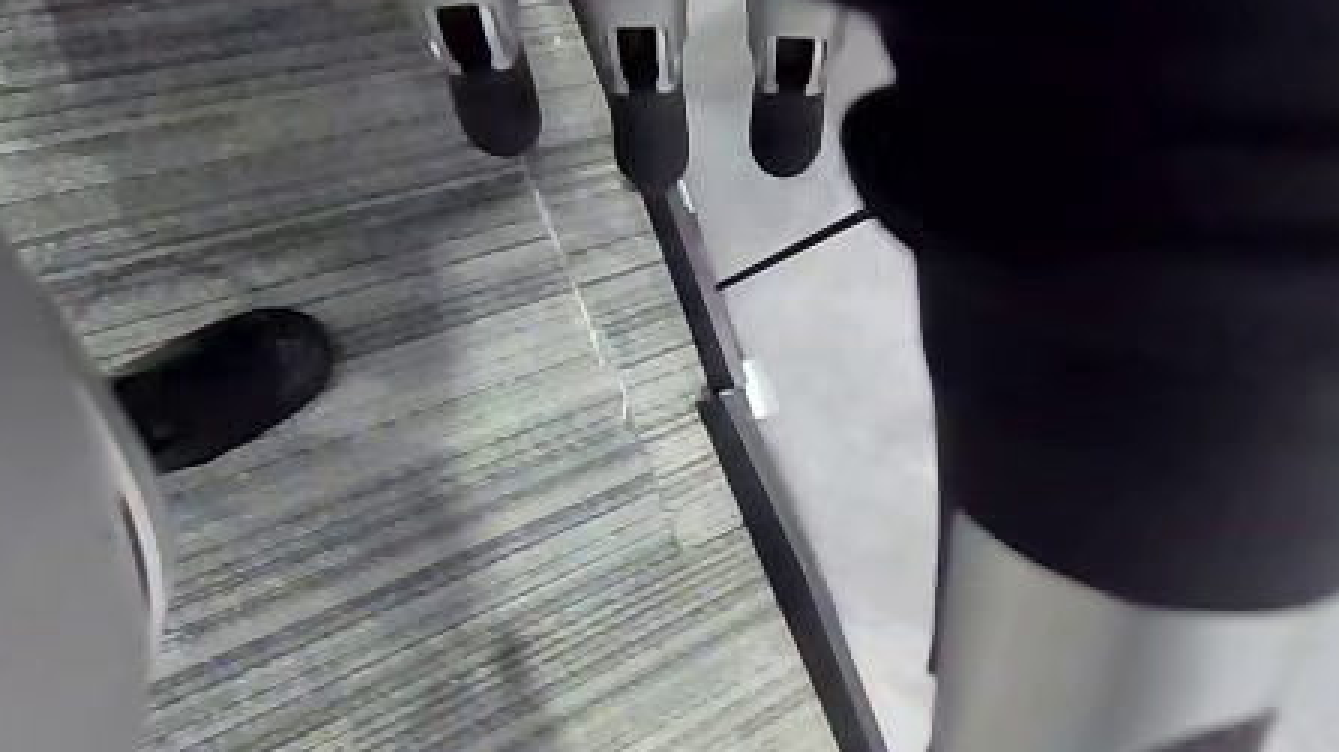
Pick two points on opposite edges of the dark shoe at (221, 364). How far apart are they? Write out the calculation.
Physical size ≈ 7.1 cm
Opposite edges: (202, 326), (257, 436)
Size in pixels = √((257 − 202)² + (436 − 326)²) = 123 px
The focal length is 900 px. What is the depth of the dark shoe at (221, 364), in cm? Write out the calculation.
Distance from the camera = focal length × physical size ÷ size in pixels = 900 × 7.1 ÷ 123 = 52.0 cm
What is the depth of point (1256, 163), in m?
0.05
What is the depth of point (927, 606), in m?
0.55
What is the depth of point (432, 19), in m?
0.14
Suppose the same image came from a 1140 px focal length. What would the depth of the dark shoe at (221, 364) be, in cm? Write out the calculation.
Distance from the camera = focal length × physical size ÷ size in pixels = 1140 × 7.1 ÷ 123 = 65.8 cm
